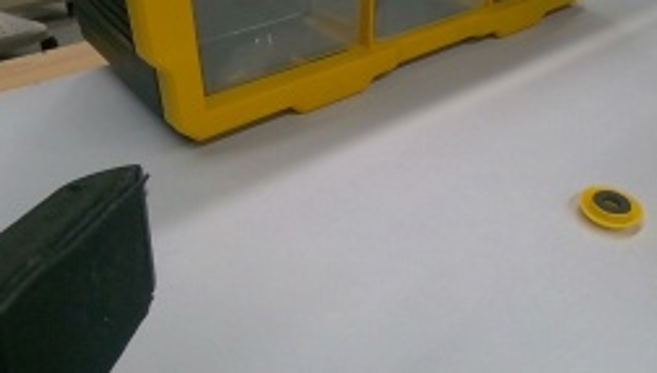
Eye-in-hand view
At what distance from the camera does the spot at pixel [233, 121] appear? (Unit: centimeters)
31.2 cm

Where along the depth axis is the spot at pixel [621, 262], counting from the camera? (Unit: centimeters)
24.4 cm

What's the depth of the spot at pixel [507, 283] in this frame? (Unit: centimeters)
23.5 cm

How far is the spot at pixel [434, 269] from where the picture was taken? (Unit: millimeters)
241 mm

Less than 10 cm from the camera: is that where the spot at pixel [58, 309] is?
yes

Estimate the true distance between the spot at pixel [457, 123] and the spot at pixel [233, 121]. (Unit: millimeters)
131 mm

